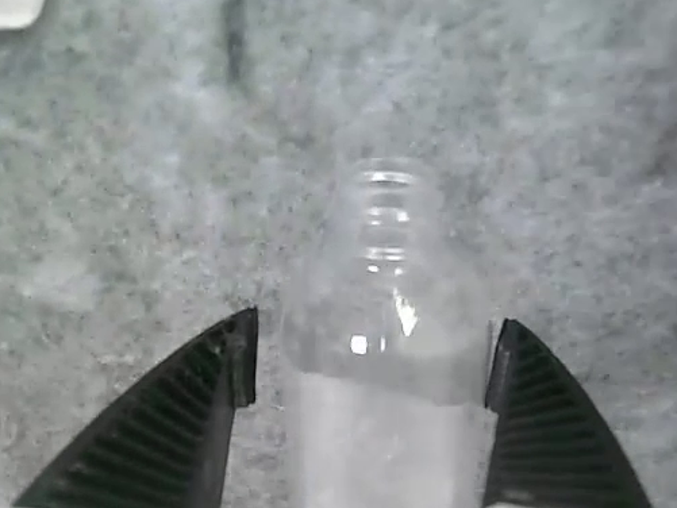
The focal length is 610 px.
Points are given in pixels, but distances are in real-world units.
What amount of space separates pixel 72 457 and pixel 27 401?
0.09 meters

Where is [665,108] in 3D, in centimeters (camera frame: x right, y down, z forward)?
(6.4, -2.8, 12.3)

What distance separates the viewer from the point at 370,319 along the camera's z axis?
0.15 meters

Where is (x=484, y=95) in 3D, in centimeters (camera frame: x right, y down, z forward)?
(2.9, -3.1, 12.2)

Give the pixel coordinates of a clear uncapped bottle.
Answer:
(383, 370)

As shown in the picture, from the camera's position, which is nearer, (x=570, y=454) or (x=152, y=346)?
(x=570, y=454)

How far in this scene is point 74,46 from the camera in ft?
0.39

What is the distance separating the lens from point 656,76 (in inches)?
4.71

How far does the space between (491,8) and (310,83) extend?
0.04 meters

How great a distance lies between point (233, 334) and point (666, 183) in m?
0.10

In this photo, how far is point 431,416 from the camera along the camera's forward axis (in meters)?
0.16

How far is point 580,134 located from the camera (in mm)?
126

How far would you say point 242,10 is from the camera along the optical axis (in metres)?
0.11

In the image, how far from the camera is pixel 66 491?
0.274 feet

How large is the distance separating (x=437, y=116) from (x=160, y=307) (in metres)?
0.08

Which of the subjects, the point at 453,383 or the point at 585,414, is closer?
the point at 585,414

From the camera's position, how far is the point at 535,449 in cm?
9.5
